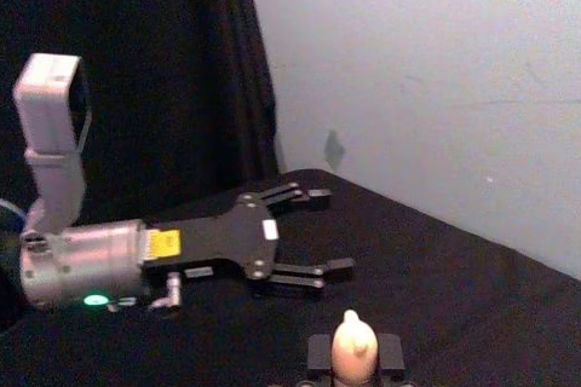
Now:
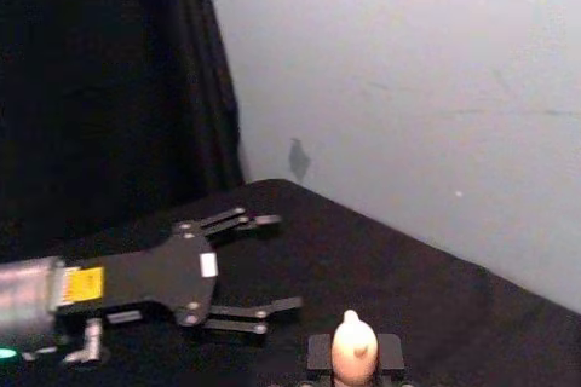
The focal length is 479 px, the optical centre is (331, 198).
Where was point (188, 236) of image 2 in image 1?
[250, 205]
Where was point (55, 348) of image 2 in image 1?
[134, 301]
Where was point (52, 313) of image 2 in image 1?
[140, 266]
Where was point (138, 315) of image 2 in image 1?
[210, 271]
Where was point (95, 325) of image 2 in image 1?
[175, 278]
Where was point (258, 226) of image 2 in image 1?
[311, 198]
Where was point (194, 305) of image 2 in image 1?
[260, 262]
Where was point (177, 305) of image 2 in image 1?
[245, 262]
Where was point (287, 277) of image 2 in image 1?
[326, 255]
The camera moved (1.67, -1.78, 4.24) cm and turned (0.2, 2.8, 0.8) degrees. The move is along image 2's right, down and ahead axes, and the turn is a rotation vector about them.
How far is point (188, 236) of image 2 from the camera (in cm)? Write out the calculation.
Match in image 1: (250, 205)
Lens distortion: small
Corrected for the turn = (250, 205) rotated by (-0.2, -2.8, -0.8) degrees = (226, 208)
Disparity in x = 226 - 188 = 38 px
Pixels from centre = 226 - 331 = -105 px
Depth = (focal length * move right - pixels from centre * move ahead) / disparity = (479 * 1.67 - (-105) * 4.24) / 38 = (799.93 - (-445.2)) / 38 = 1245.13 / 38 = 32.8 cm
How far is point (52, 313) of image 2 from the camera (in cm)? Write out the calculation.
Match in image 1: (140, 266)
Lens distortion: small
Corrected for the turn = (140, 266) rotated by (-0.2, -2.8, -0.8) degrees = (113, 272)
Disparity in x = 113 - 52 = 61 px
Pixels from centre = 113 - 331 = -218 px
Depth = (focal length * move right - pixels from centre * move ahead) / disparity = (479 * 1.67 - (-218) * 4.24) / 61 = (799.93 - (-924.32)) / 61 = 1724.25 / 61 = 28.3 cm
